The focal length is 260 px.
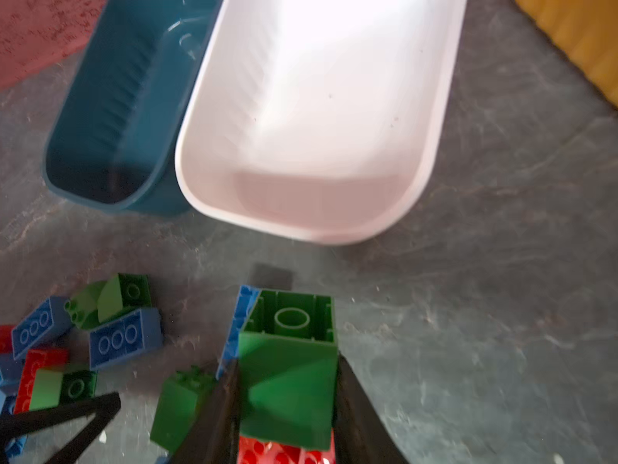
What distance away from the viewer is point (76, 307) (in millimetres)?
222

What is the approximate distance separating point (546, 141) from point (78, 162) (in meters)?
0.395

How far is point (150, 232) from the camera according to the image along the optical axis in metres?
0.254

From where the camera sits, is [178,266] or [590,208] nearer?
[590,208]

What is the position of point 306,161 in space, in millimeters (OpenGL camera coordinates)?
(-4, 55, -216)

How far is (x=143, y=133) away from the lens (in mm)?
281

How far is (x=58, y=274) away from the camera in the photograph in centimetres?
28.1

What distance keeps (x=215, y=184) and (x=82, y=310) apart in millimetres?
171

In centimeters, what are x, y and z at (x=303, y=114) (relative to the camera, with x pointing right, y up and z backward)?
(-0.6, 9.6, -22.6)

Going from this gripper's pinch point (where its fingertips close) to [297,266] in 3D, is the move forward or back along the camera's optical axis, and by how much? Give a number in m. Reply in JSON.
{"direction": "forward", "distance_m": 0.109}

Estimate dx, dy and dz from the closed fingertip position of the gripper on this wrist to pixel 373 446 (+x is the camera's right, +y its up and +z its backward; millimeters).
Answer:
(25, 3, 33)

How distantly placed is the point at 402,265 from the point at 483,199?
6.4cm

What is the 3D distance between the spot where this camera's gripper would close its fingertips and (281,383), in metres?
0.009

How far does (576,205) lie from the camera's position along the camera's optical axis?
0.168 m

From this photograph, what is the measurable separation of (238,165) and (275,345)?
17.5cm

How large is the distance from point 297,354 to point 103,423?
0.202 meters

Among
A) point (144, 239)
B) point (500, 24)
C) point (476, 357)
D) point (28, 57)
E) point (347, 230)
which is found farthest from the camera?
point (28, 57)

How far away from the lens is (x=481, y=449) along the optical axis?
6.19 inches

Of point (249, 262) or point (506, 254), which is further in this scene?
point (249, 262)

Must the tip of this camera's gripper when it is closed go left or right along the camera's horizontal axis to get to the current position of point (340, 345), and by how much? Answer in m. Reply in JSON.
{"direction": "right", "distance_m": 0.032}

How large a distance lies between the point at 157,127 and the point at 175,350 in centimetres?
22.3

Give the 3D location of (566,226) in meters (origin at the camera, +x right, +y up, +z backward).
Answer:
(0.147, 0.003, -0.168)

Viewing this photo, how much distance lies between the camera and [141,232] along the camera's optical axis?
0.257 metres

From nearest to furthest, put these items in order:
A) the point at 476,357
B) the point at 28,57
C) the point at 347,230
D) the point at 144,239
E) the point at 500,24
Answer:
the point at 347,230
the point at 476,357
the point at 500,24
the point at 144,239
the point at 28,57

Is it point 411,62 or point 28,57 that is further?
point 28,57

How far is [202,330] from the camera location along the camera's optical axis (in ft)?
0.710

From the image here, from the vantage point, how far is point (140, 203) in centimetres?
18.8
